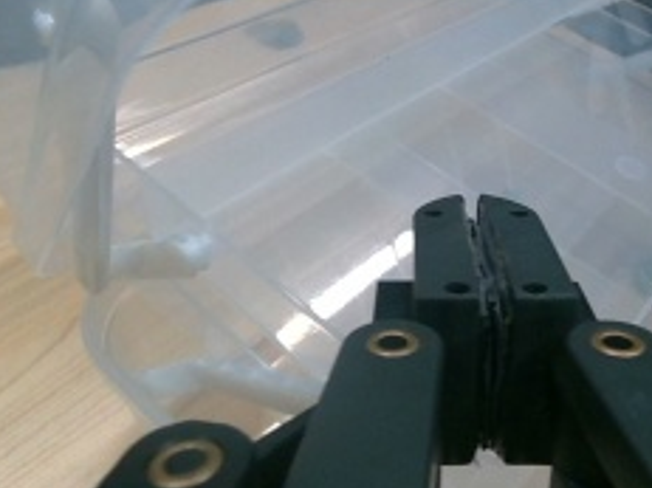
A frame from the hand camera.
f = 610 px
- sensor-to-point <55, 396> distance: 0.310 meters
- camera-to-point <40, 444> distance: 0.294 meters
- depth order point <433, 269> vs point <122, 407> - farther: Point <122, 407>
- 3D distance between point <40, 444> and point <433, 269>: 0.258 meters
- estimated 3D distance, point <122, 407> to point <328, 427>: 0.266 meters
